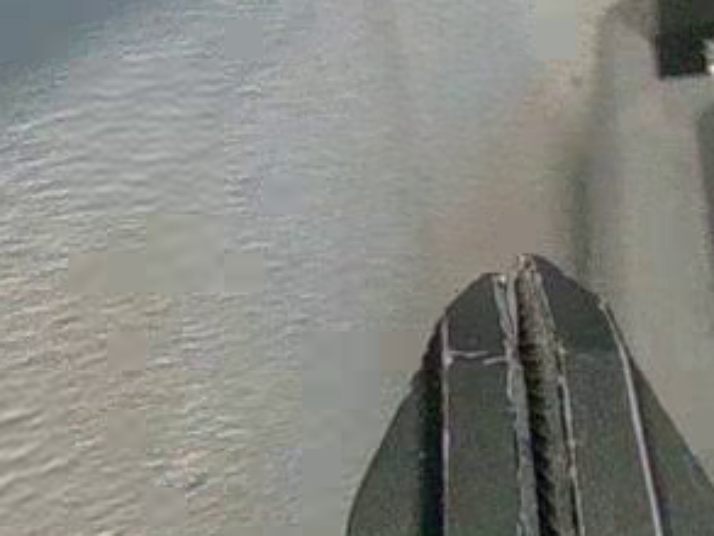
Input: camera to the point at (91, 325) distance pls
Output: 270 millimeters.
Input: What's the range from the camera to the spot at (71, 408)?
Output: 261 millimeters.
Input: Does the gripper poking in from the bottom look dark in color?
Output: Yes, it looks dark, nearly black.
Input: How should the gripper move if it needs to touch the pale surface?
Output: Slowly, with light pressure to avoid scratching.
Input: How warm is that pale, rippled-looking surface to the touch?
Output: Can't tell from a photo.
